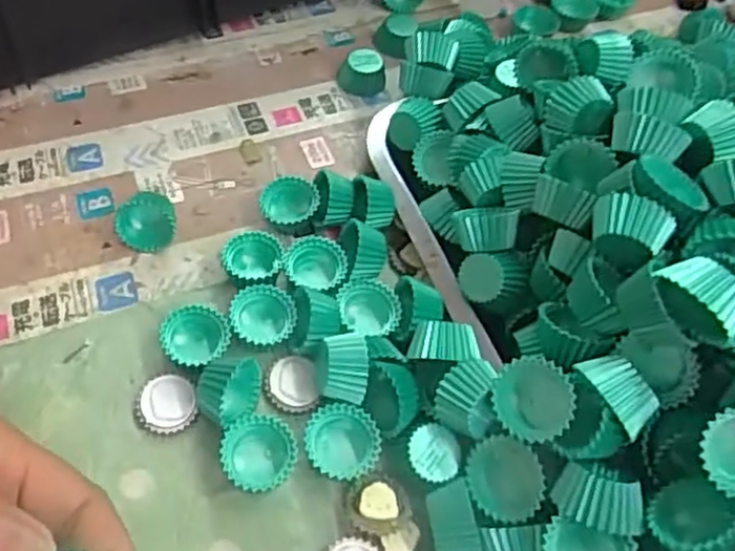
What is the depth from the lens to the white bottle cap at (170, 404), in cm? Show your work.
Edges: (135, 405), (197, 405)
Physical size parallel to the image plane: about 2.8 cm
Size in the image = 197 - 135 = 62 px
Focal length: about 710 px
Distance from the camera = focal length * physical size / size in the image = 710 * 2.8 / 62 = 32.1 cm
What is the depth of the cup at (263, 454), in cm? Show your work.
Edges: (257, 414), (257, 494)
Physical size parallel to the image plane: about 3.5 cm
Size in the image = 494 - 414 = 80 px
Distance from the camera = focal length * physical size / size in the image = 710 * 3.5 / 80 = 31.1 cm
